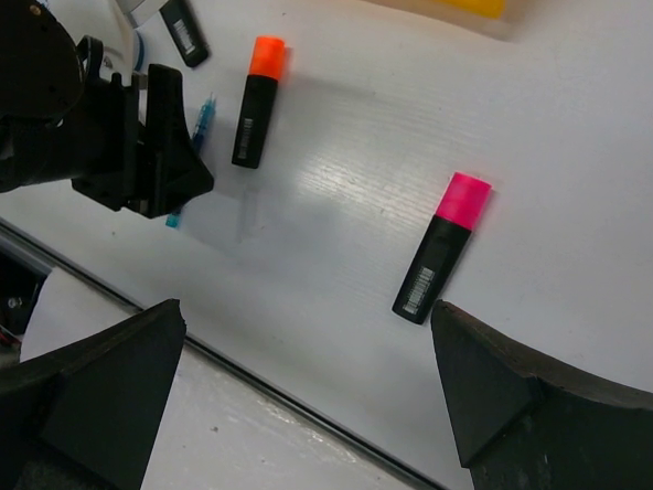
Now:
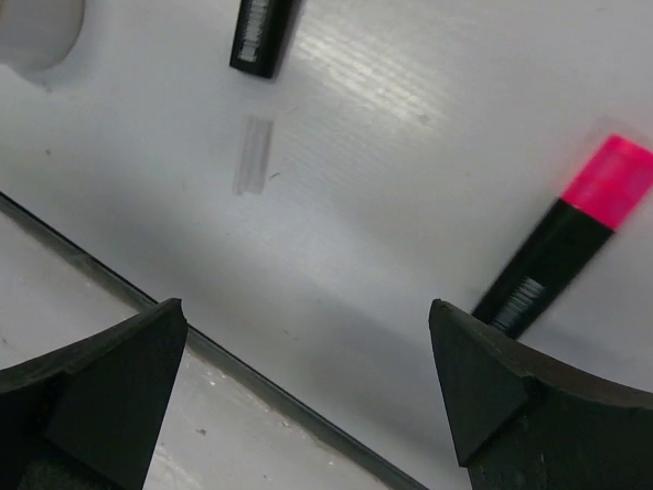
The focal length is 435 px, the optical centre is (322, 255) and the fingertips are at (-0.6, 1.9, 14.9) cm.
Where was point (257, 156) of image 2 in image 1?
[250, 216]
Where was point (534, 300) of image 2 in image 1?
[430, 282]
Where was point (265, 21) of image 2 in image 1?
[251, 135]
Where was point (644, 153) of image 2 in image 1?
[479, 182]
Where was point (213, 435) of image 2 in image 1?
[223, 431]
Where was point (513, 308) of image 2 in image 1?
[418, 290]
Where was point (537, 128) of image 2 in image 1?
[417, 176]
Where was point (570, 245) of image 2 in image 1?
[446, 243]
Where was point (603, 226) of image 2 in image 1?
[463, 228]
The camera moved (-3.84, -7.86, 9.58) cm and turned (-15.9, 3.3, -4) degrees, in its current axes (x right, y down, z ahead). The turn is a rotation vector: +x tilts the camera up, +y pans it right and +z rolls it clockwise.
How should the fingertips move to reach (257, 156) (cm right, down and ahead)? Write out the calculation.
In image 1: (250, 216)
Lens distortion: small
Without the rotation = (250, 216) rotated by (15.9, -3.3, 4) degrees = (226, 80)
Shift in y = 80 - 156 = -76 px
Pixels from centre = 80 - 255 = -175 px
Depth = (focal length · move down - pixels from centre · move ahead) / shift = (435 · (-7.86) - (-175) · 9.58) / (-76) = (-3419.1 - (-1676.5)) / (-76) = -1742.6 / (-76) = 22.9 cm
Right of the camera = (x - centre x) · depth / focal length = (257 - 322) · 22.9 / 435 = -3.4 cm
Down from the camera = (y - centre y) · depth / focal length = (156 - 255) · 22.9 / 435 = -5.2 cm
Offset = (right, down, depth) - fingertips = (-3.4, -5.2, 22.9) - (-0.6, 1.9, 14.9) = (-2.8, -7.1, 8.0) cm
Would closing now pinch that exact spot? no
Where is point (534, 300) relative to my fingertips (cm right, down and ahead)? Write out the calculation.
In image 1: (430, 282)
Lens distortion: small
Without the rotation = (430, 282) rotated by (15.9, -3.3, 4) degrees = (408, 167)
Shift in y = 167 - 300 = -133 px
Pixels from centre = 167 - 255 = -88 px
Depth = (focal length · move down - pixels from centre · move ahead) / shift = (435 · (-7.86) - (-88) · 9.58) / (-133) = (-3419.1 - (-843.04)) / (-133) = -2576.06 / (-133) = 19.4 cm
Right of the camera = (x - centre x) · depth / focal length = (534 - 322) · 19.4 / 435 = 9.5 cm
Down from the camera = (y - centre y) · depth / focal length = (300 - 255) · 19.4 / 435 = 2.0 cm
Offset = (right, down, depth) - fingertips = (9.5, 2.0, 19.4) - (-0.6, 1.9, 14.9) = (10.1, 0.1, 4.5) cm
Would closing now pinch that exact spot? no
